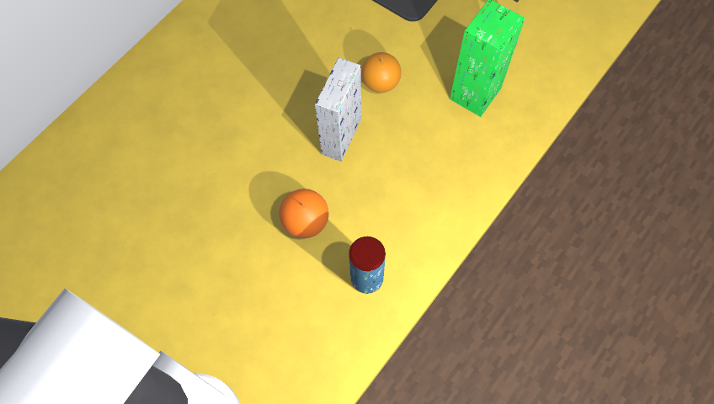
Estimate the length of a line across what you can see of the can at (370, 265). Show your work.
Real size ≈ 5.0 cm
Opposite edges: (349, 265), (384, 265)
Apparent size = 384 − 349 = 35 px
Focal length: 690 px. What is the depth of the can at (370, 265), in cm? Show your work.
Distance from the camera = focal length × real size ÷ apparent size = 690 × 5.0 ÷ 35 = 98.6 cm
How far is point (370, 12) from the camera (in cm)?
131.5
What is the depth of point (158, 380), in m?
0.742
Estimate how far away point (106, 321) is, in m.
0.593
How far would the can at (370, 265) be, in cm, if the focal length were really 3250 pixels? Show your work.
Distance from the camera = focal length × real size ÷ apparent size = 3250 × 5.0 ÷ 35 = 464.3 cm
